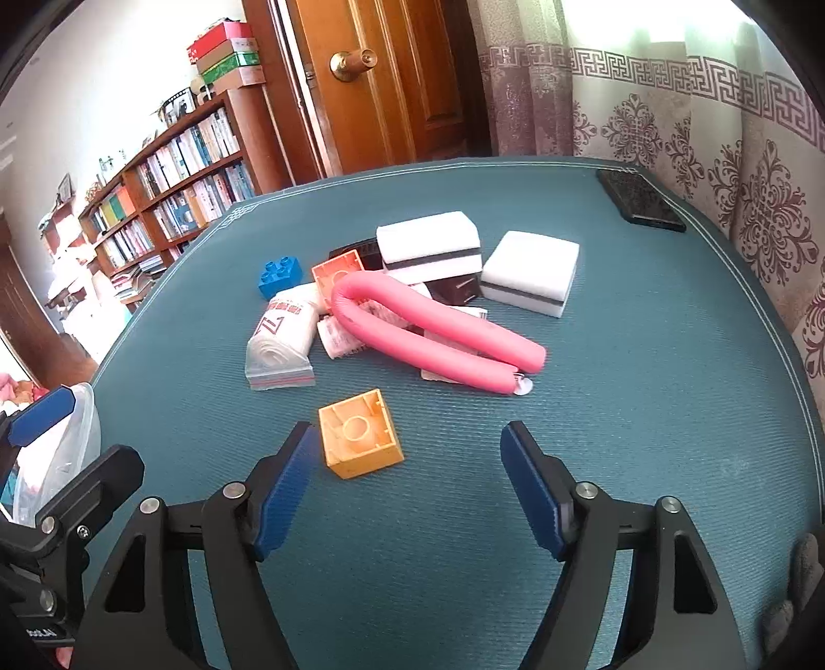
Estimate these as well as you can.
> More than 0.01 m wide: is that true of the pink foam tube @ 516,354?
Yep
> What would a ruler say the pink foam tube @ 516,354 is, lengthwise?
About 0.104 m, I think.
